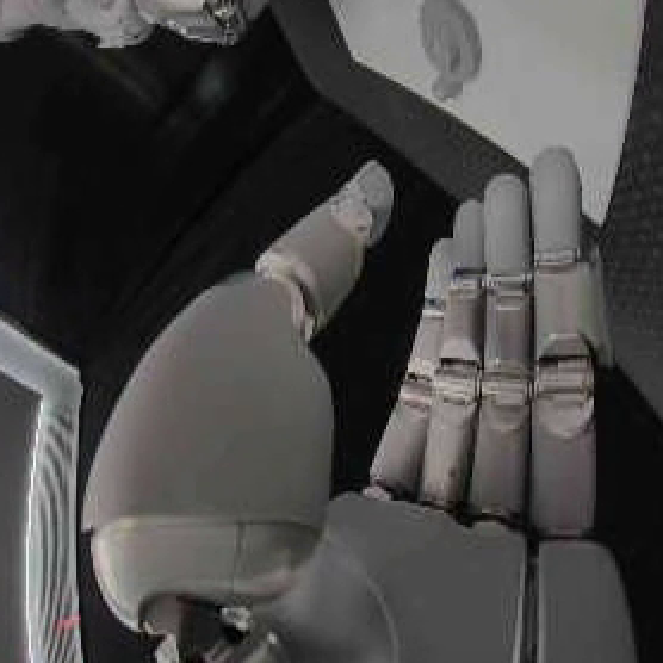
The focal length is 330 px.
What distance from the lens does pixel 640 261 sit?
0.159m

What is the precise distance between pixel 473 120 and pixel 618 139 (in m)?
0.155

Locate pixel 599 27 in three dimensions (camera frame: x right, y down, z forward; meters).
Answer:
(0.127, -0.116, 0.097)

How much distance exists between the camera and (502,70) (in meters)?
0.185

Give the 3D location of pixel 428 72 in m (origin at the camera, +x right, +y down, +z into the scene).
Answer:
(0.093, -0.205, 0.277)

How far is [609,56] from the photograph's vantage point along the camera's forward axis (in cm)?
10.2

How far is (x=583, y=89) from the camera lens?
5.15 inches

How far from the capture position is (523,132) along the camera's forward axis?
0.678 feet

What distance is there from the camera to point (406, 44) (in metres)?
0.276

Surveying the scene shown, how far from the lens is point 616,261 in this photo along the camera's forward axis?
0.613ft

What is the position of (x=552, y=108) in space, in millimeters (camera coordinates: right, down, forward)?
(142, -115, 164)

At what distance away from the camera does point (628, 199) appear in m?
0.143

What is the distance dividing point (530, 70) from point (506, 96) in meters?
0.039

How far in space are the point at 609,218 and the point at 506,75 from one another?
109mm

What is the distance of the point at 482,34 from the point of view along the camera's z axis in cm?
17.8
